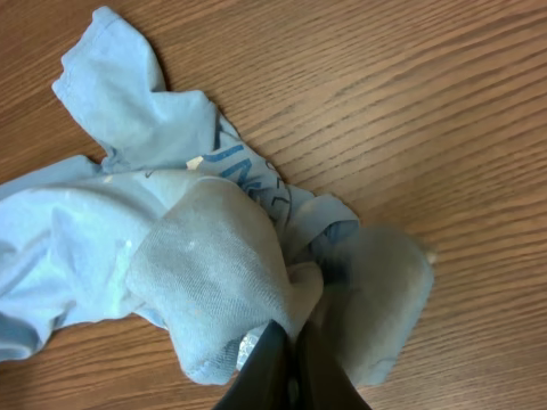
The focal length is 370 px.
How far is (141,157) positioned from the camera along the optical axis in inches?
12.21

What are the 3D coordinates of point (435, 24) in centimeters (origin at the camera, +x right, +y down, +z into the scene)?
(11.6, -12.9, 25.6)

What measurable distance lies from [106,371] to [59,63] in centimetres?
28.3

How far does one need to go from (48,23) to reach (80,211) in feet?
0.557

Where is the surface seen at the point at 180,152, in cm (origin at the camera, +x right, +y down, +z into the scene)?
(-7.4, -4.2, 30.0)

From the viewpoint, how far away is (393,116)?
26.9 centimetres

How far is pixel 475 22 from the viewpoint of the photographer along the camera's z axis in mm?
249

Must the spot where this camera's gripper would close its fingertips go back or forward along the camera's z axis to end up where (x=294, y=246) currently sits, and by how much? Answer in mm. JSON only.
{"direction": "forward", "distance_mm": 184}

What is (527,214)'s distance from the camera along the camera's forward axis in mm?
254

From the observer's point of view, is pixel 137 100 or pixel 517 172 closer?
pixel 517 172

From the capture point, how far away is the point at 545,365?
26.2cm

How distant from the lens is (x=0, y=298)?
342mm

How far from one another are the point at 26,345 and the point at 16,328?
1.8 centimetres

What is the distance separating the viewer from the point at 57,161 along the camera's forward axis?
34.0cm

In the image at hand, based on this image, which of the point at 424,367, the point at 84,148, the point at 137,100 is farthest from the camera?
the point at 84,148

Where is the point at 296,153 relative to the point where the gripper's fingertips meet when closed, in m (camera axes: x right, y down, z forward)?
(0.014, -0.075, 0.194)

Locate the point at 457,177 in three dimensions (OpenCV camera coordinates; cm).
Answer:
(13.5, -2.0, 26.3)

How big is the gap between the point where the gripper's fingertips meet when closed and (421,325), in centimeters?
22.3

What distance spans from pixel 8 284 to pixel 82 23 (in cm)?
23.4

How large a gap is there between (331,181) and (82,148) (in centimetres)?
22.0

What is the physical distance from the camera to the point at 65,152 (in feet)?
1.105

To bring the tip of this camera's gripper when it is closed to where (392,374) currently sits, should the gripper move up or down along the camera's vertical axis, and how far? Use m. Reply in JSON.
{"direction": "down", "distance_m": 0.100}

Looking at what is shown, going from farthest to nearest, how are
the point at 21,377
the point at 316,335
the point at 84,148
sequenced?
the point at 21,377
the point at 84,148
the point at 316,335

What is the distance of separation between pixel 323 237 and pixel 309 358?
0.696 feet

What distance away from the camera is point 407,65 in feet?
0.863

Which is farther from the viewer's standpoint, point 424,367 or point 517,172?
point 424,367

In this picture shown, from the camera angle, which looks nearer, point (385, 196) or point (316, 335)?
point (316, 335)
